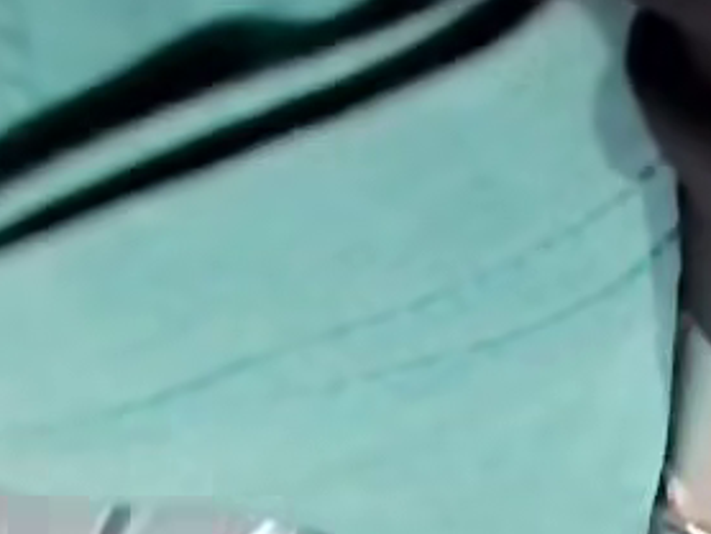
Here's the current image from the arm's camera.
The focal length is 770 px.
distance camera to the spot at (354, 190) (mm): 62
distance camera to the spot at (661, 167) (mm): 66
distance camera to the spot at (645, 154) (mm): 66
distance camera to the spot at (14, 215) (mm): 60
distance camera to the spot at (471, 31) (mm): 61
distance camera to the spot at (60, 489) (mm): 79
